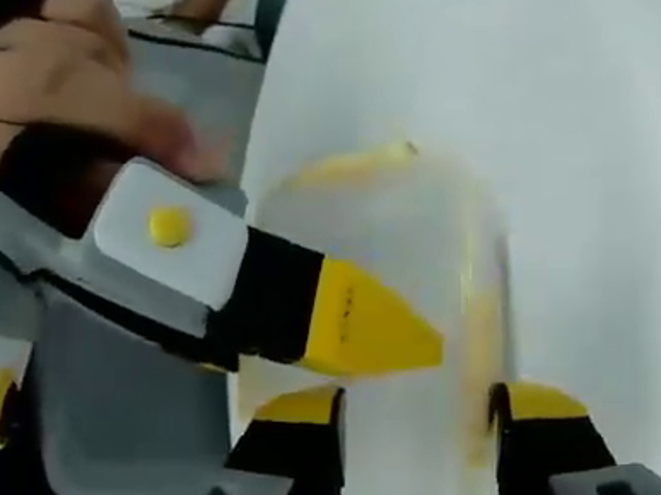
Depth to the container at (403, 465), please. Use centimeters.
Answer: 18.9 cm
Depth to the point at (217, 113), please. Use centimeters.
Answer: 32.7 cm
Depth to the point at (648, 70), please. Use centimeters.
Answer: 13.3 cm
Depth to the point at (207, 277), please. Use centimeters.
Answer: 6.2 cm
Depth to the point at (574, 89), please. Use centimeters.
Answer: 16.2 cm
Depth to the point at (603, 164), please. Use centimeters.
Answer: 14.8 cm
